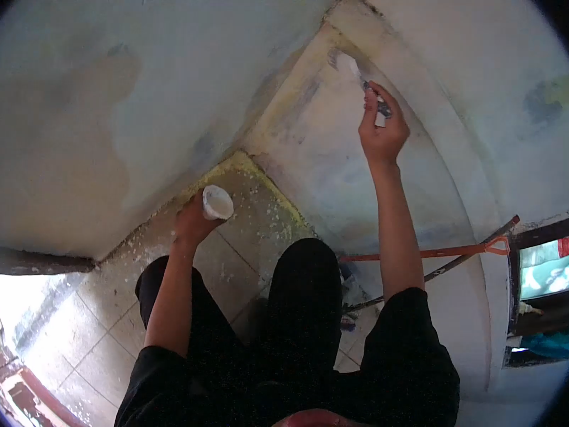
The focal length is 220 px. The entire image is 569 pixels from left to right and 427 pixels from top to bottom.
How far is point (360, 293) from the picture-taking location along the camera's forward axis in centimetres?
92.8

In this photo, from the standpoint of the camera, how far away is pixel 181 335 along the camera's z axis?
1.095ft

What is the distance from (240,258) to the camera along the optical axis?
2.722 feet

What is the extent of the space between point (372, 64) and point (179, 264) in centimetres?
58.4

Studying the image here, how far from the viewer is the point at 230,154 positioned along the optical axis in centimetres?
89.5

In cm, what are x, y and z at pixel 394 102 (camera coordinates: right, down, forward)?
(17.5, -17.4, 28.1)

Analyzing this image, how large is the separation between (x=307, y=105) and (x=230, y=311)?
75.1 centimetres

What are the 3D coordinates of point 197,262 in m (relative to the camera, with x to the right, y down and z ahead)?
(-0.322, 0.181, 0.752)

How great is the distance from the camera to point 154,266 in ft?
1.494

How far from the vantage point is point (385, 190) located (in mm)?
358

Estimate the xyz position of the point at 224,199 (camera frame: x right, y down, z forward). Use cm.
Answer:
(-15.7, -3.6, 55.9)

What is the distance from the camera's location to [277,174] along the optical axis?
2.965 feet

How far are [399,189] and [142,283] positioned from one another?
0.592 metres

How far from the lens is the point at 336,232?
0.866 m

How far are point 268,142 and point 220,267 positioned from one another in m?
0.504

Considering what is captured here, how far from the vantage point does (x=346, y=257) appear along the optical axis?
89.9cm

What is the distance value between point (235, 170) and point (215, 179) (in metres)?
0.100
